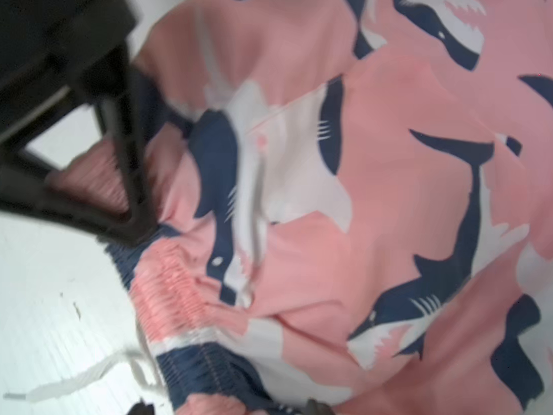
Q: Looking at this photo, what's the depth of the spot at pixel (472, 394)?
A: 15.9 centimetres.
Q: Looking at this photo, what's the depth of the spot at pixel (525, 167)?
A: 18.5 centimetres.
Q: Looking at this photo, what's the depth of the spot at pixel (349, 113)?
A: 16.2 centimetres.
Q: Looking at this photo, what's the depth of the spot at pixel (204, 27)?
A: 15.1 centimetres.
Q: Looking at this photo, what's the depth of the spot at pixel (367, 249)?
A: 14.1 centimetres.
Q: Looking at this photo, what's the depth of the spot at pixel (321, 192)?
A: 14.6 centimetres.
